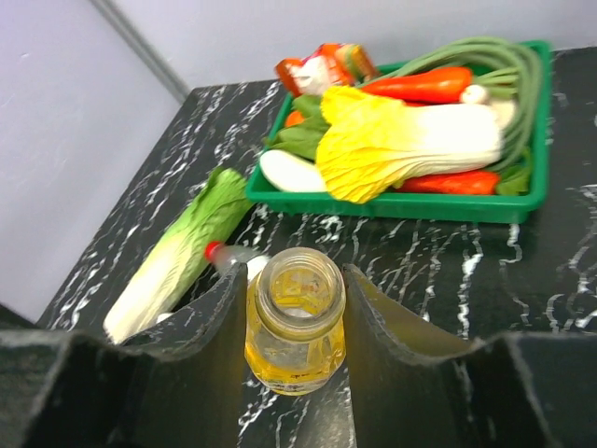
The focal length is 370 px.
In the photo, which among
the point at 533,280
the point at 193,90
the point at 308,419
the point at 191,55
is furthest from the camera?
the point at 193,90

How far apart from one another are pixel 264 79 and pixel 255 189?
0.37m

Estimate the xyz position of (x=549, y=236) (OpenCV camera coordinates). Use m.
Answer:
(0.263, 0.009, 0.384)

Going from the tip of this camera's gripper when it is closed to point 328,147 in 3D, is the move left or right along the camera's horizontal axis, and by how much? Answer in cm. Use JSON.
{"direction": "right", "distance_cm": 2.9}

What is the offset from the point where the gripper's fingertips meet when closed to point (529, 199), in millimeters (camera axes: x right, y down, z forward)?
(221, -47, 201)

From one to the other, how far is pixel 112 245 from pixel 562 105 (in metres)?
0.78

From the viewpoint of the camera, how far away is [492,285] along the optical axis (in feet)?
1.26

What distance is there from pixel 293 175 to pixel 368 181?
0.463 ft

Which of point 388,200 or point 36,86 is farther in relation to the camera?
point 36,86

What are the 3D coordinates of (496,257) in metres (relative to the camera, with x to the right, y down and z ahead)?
(0.213, 0.032, 0.397)

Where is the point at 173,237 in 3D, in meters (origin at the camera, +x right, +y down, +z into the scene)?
(-0.187, 0.014, 0.528)

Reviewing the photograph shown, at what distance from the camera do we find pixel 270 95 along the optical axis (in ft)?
2.47

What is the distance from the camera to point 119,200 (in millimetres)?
795

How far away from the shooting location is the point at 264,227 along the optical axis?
0.57 metres

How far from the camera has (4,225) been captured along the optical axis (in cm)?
66.9

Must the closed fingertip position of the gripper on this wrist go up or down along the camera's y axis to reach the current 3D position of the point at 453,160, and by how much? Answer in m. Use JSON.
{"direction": "up", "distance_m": 0.092}

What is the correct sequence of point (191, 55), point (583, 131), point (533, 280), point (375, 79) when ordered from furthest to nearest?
1. point (191, 55)
2. point (375, 79)
3. point (583, 131)
4. point (533, 280)

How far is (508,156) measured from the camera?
0.41m

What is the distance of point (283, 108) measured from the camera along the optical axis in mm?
601

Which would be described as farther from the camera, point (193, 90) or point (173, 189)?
point (193, 90)

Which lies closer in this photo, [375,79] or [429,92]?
[429,92]

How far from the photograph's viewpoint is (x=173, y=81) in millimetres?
893

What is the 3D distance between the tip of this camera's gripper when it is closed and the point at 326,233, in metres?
0.36

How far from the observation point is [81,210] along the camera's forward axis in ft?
2.54

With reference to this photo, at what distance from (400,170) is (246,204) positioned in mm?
257

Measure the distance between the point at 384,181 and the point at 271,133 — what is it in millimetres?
247

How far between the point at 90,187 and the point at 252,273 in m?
0.54
